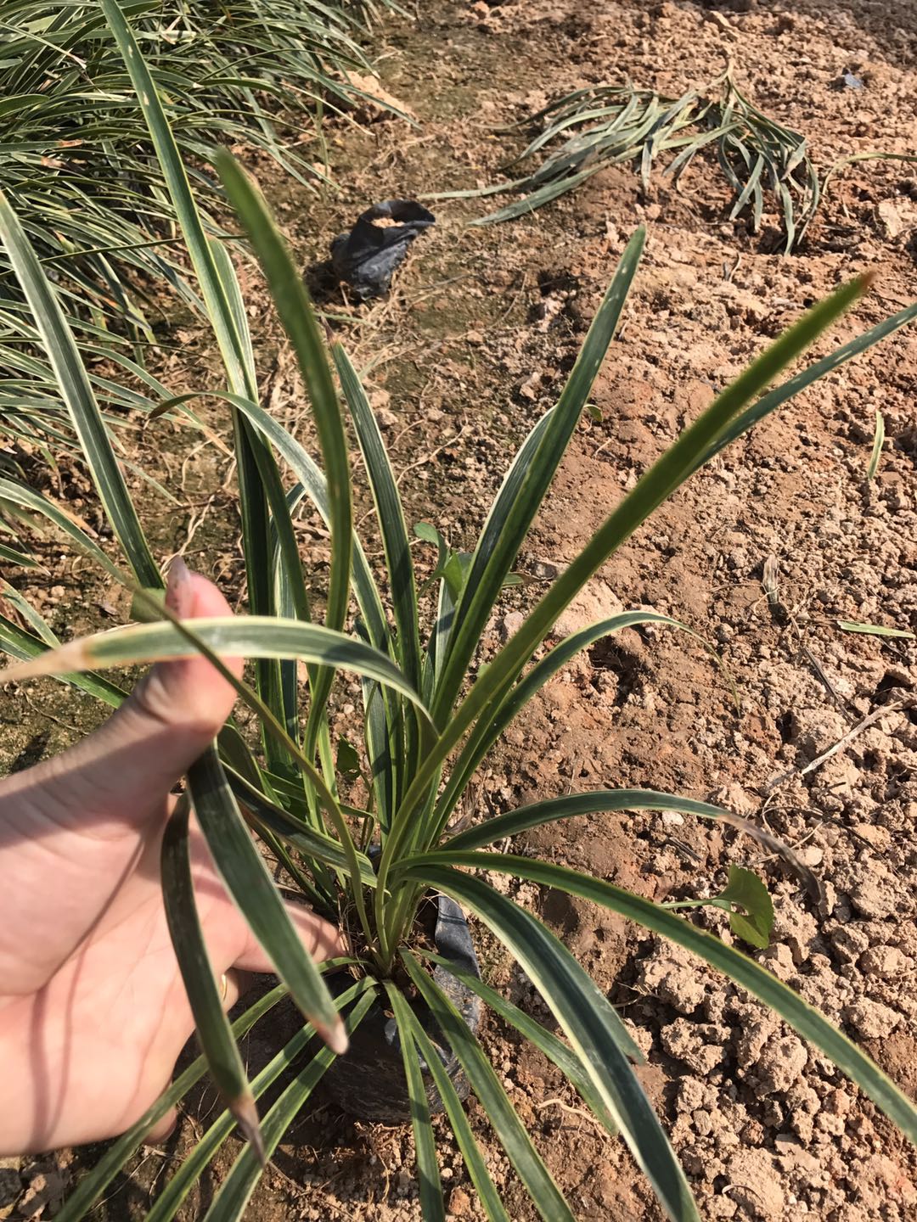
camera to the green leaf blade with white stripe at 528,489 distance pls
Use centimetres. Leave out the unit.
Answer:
41.3
